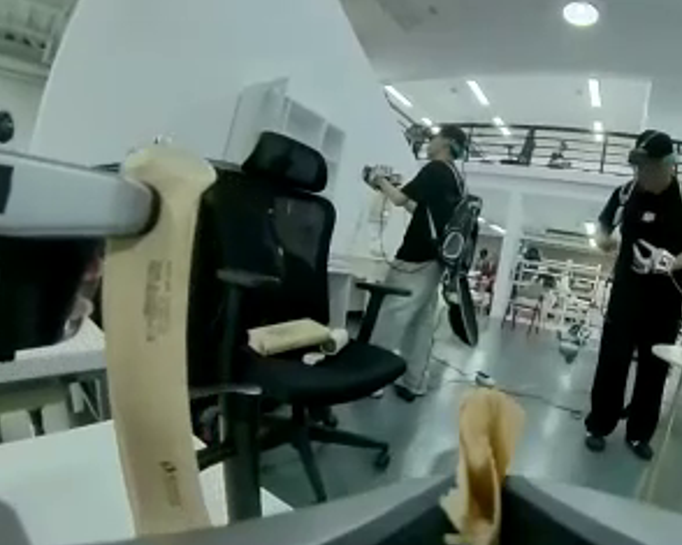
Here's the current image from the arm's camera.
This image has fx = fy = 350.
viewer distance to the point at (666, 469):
1.0 m
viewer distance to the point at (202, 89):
2.5 m
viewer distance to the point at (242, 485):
0.4 m
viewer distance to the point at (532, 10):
4.7 m
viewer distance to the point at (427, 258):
1.8 m
